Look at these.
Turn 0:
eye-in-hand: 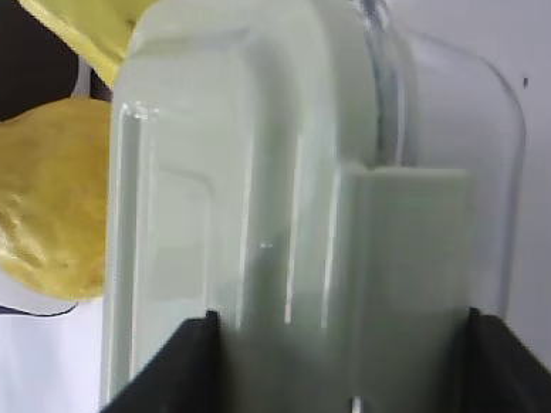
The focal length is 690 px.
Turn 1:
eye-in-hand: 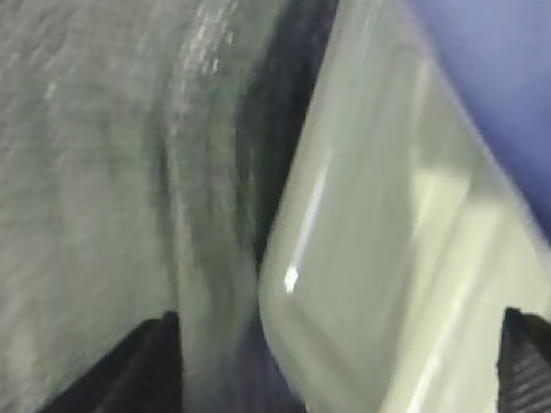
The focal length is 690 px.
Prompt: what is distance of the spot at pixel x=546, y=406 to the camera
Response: 9.3 centimetres.

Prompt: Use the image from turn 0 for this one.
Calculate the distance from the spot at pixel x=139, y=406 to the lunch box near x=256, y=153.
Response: 4.0 centimetres.

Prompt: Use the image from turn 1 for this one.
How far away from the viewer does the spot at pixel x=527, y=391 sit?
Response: 10.1 centimetres.

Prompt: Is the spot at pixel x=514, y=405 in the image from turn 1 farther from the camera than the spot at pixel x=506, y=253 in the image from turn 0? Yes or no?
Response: No.

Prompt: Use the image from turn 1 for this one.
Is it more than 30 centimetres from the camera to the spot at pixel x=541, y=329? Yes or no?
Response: No.

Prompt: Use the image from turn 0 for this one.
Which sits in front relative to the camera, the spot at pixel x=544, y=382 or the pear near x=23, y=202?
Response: The spot at pixel x=544, y=382.

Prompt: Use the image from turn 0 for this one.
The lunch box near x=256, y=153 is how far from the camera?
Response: 10.7 centimetres.

